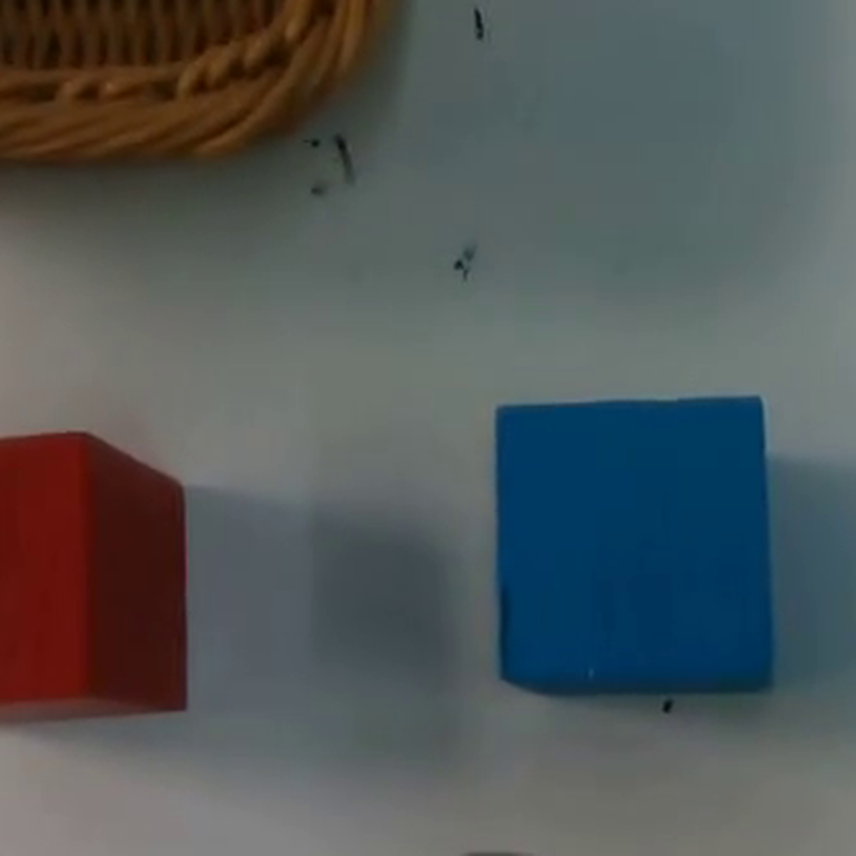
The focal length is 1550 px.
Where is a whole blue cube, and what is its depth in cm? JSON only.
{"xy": [633, 503], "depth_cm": 28.0}
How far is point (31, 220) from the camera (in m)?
0.35
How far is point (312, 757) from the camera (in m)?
0.33
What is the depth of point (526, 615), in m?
0.28
